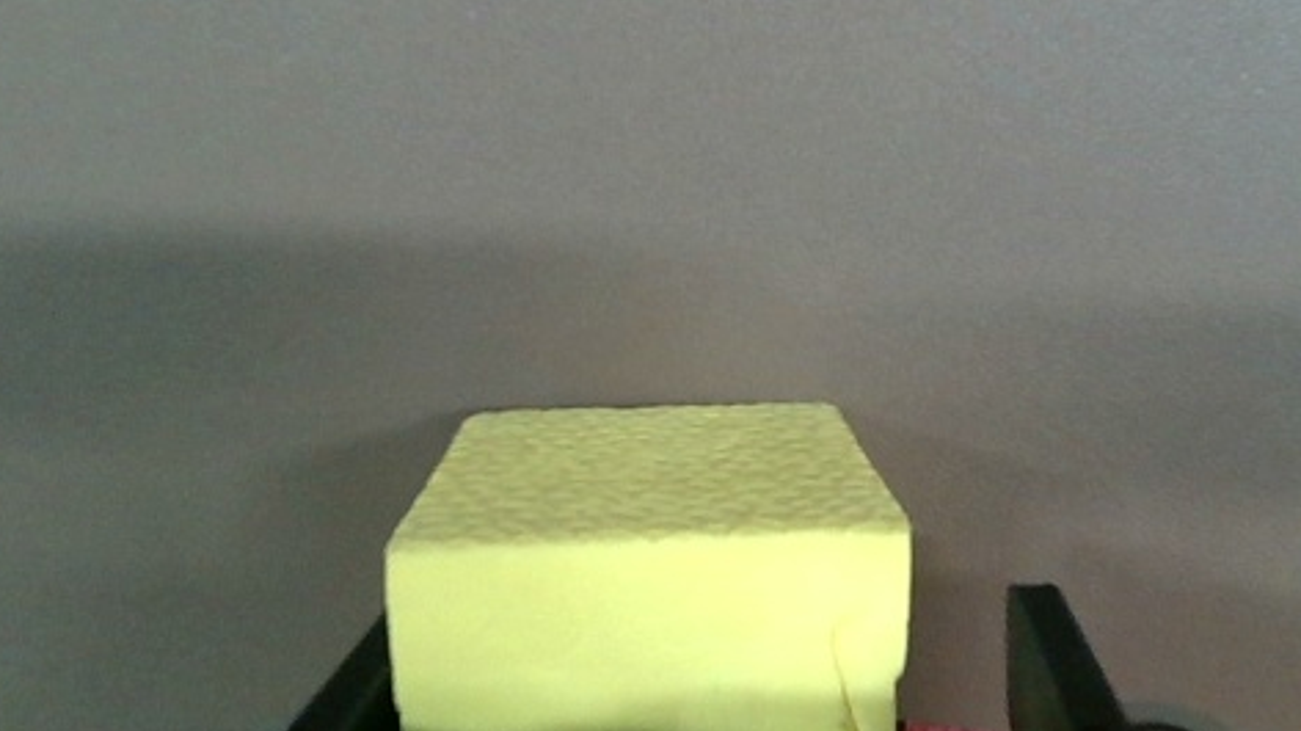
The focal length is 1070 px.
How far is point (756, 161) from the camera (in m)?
0.176
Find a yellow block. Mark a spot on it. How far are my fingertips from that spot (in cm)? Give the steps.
Where the fingertips would meet: at (732, 611), depth ≈ 16.4 cm
Yellow block: at (646, 605), depth ≈ 12.0 cm
Ahead = object depth − fingertip depth = 12.0 − 16.4 = -4.4 cm
Right of the fingertips ≈ -0.7 cm
Down from the fingertips ≈ -1.7 cm
Straight-line distance = √(ahead² + right² + down²) = √((-4.4)² + (-0.7)² + (-1.7)²) = 4.8 cm
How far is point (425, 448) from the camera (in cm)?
18.2
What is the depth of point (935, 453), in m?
0.183
